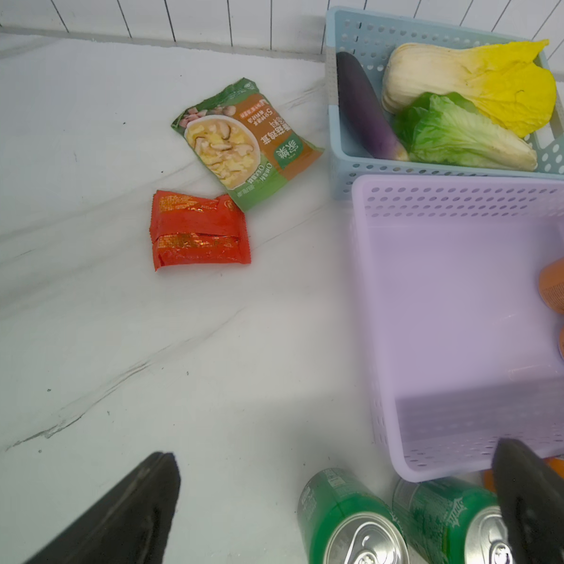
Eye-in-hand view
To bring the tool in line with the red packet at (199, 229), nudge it left.
